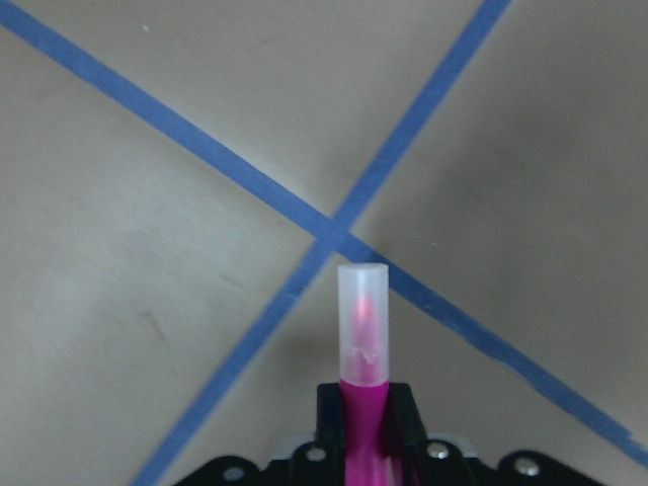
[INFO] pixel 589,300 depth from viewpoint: 21.5 centimetres.
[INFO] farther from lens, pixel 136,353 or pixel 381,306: Pixel 136,353.
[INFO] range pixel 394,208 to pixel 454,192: 2.7 centimetres.
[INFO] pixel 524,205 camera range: 20.8 centimetres.
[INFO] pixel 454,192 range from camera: 20.5 centimetres.
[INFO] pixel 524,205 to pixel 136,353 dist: 18.2 centimetres.
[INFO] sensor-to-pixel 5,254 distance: 19.5 centimetres.
